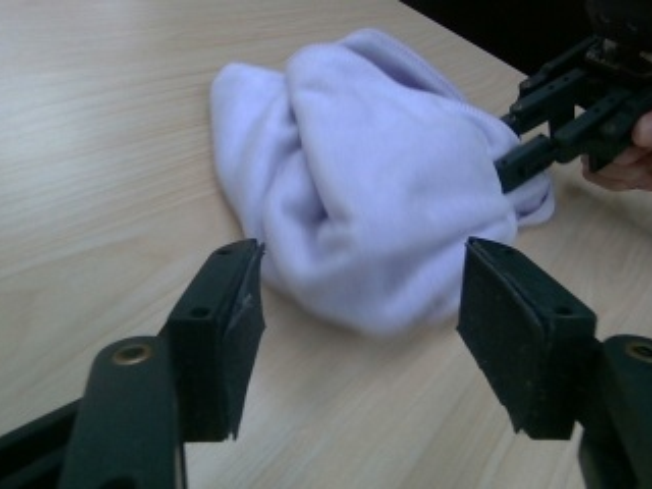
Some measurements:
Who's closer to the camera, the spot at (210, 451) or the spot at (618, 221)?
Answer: the spot at (210, 451)
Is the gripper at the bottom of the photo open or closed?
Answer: The gripper is open.
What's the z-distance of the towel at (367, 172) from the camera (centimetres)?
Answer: 19.4 centimeters
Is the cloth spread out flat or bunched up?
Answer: Bunched up
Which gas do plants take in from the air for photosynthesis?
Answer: Carbon dioxide
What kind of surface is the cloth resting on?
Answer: A light wood-grain surface
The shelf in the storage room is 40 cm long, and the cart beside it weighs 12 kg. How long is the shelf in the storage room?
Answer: 40 cm
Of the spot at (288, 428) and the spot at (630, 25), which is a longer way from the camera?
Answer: the spot at (630, 25)
